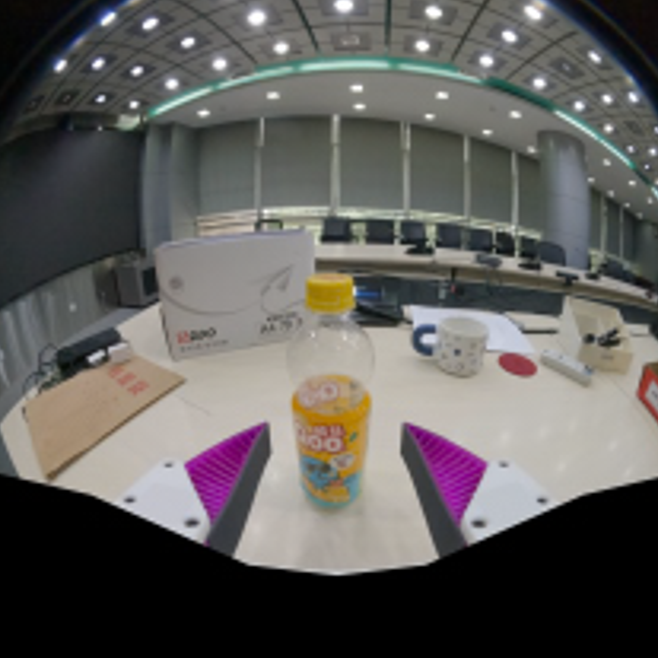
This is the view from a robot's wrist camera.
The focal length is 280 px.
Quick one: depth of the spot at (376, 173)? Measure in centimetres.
It's 452.4 cm away.
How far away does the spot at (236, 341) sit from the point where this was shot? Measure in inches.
Approximately 21.2 in.
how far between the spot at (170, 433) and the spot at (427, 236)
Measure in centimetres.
About 534.2 cm apart.
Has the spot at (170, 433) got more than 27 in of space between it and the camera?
No
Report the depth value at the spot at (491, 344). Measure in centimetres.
Depth: 53.0 cm.
